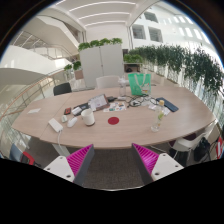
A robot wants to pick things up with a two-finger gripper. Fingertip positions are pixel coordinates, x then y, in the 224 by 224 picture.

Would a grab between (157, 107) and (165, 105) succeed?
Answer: Yes

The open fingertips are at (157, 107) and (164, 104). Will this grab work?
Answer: Yes

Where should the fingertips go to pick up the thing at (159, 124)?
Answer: [[157, 103], [166, 108]]

